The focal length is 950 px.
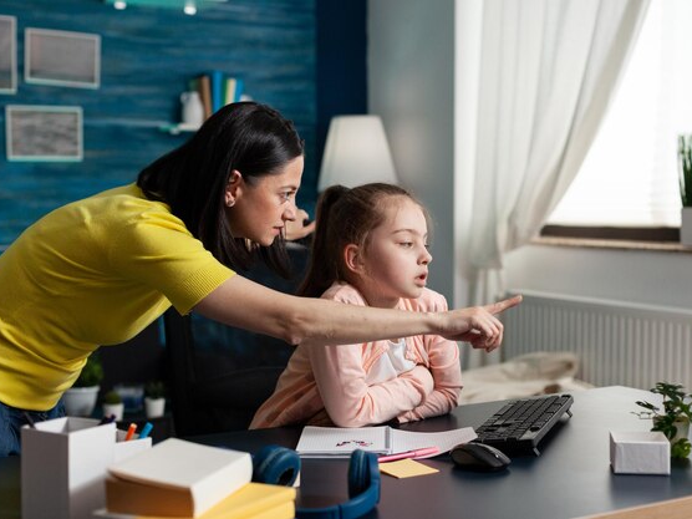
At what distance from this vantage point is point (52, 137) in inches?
168

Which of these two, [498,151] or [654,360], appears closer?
[654,360]

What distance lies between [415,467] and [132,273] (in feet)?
1.69

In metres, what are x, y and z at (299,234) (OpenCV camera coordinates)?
(-0.12, -0.07, 2.54)

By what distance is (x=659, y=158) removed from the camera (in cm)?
350

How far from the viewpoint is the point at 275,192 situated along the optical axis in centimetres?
161

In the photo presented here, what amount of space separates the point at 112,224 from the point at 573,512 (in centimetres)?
79

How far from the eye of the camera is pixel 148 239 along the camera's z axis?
141cm

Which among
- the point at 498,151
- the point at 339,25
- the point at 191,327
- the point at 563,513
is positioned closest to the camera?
the point at 563,513

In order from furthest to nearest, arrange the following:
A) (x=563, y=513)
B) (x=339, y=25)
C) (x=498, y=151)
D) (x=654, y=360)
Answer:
(x=339, y=25), (x=498, y=151), (x=654, y=360), (x=563, y=513)

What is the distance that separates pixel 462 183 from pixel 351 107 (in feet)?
3.10

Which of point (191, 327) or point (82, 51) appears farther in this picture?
point (82, 51)

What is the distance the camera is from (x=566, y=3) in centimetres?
363

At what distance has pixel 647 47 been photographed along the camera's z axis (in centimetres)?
356

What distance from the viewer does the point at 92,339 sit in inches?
64.8

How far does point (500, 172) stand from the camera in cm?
401

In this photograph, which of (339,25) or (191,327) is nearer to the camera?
(191,327)

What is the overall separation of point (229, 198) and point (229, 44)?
3.19 m

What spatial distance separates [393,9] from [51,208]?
75.6 inches

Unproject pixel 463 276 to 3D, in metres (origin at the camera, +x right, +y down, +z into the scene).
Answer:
(0.53, 0.08, 4.28)

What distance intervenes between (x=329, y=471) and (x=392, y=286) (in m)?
0.47

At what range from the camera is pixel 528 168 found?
3.84 meters

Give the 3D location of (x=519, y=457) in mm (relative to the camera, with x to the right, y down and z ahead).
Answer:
(267, 304, 1467)
